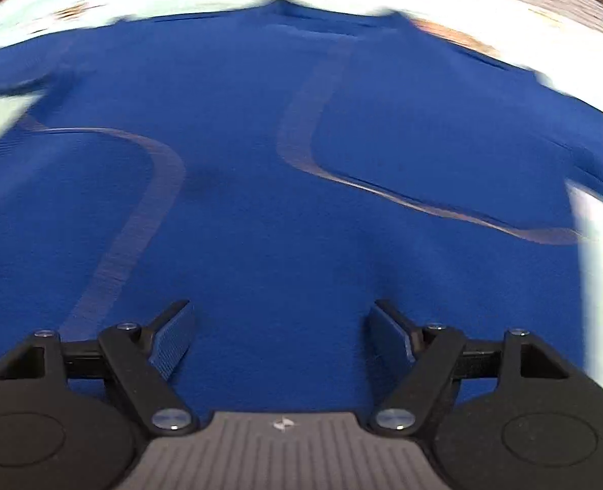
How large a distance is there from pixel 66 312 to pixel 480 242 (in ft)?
0.673

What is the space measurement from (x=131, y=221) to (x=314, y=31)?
0.279m

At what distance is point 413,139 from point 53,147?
252 mm

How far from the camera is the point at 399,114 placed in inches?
9.84

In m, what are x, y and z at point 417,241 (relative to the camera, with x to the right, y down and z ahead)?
(0.057, -0.001, 0.182)

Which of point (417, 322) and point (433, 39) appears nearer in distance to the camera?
point (417, 322)

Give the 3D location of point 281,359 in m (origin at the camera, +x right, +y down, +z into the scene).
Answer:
(-0.007, 0.045, 0.145)

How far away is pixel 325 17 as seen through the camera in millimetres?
365

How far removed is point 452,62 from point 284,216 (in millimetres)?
253

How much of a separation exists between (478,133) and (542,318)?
14.4cm

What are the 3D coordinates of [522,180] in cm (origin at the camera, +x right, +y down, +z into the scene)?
(14.0, -3.8, 20.9)

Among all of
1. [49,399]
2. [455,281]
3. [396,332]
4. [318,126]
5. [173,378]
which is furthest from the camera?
[318,126]

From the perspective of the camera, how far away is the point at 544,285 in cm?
16.3

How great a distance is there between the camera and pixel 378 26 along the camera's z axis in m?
0.350

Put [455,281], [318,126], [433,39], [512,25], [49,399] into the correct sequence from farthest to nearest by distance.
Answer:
[512,25] → [433,39] → [318,126] → [455,281] → [49,399]

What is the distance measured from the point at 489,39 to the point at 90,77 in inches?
18.27

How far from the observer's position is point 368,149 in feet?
0.738

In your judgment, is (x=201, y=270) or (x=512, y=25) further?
(x=512, y=25)

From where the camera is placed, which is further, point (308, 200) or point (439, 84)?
point (439, 84)

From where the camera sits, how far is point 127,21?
380 millimetres

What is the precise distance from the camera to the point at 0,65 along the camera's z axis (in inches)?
12.95

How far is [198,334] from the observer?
0.150 metres

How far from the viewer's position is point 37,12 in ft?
1.537
